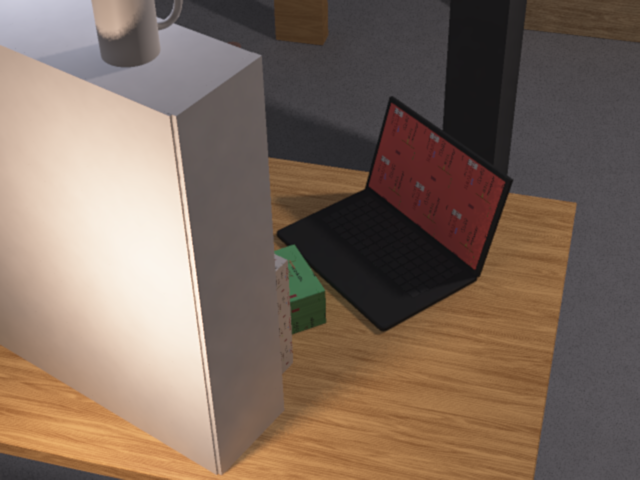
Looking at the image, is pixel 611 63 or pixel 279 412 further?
pixel 611 63

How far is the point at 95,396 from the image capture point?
171.7 centimetres

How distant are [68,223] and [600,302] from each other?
1865mm

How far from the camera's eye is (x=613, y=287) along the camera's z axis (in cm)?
301.6

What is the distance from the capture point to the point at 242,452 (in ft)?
5.39

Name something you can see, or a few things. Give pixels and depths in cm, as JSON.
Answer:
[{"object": "laptop", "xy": [406, 223], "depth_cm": 202.3}]

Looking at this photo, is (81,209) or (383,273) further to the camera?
(383,273)

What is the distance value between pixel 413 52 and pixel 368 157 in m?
0.65

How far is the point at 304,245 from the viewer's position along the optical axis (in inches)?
78.04

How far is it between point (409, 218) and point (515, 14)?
0.84 metres

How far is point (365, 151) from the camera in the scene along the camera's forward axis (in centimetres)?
351.5

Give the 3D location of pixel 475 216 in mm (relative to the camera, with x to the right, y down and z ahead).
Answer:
(265, -40, 1889)

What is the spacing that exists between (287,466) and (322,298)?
11.94 inches

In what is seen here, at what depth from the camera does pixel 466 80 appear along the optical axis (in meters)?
2.58

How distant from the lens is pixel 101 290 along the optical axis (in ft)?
4.97

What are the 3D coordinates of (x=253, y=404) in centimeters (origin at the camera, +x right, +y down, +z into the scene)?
(-9.7, 24.0, 161.4)

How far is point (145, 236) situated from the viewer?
1.37m
